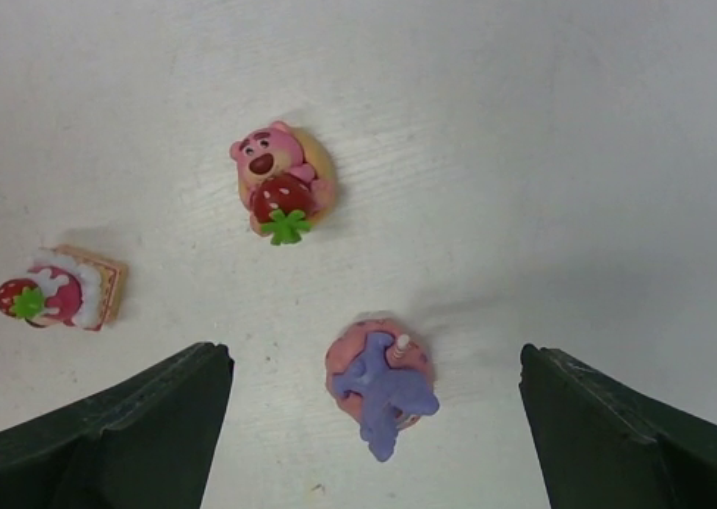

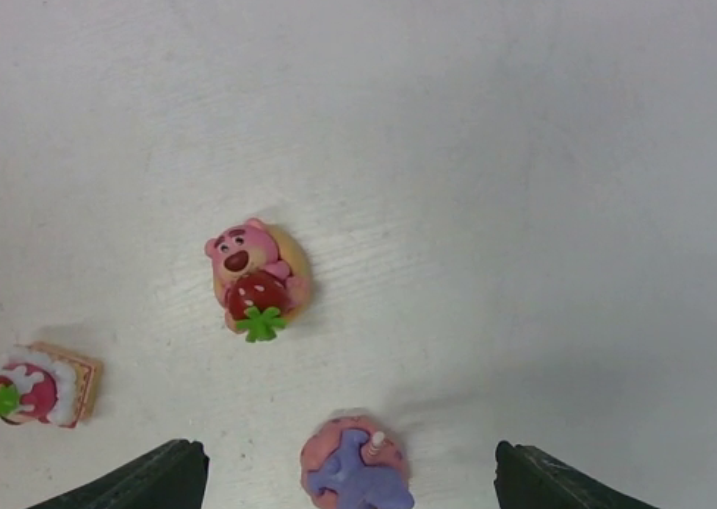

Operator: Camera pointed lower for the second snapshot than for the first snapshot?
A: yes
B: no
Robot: B: no
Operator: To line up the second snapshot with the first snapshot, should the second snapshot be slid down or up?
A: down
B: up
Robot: B: up
